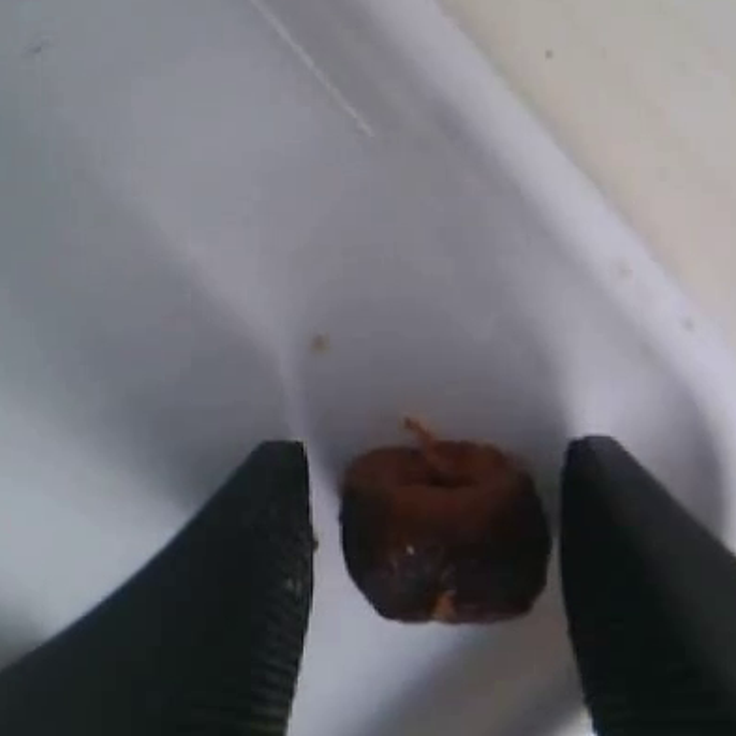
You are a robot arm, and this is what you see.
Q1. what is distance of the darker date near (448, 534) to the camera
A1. About 10.9 centimeters.

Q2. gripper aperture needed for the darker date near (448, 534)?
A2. About 2.6 centimeters, judging by the image.

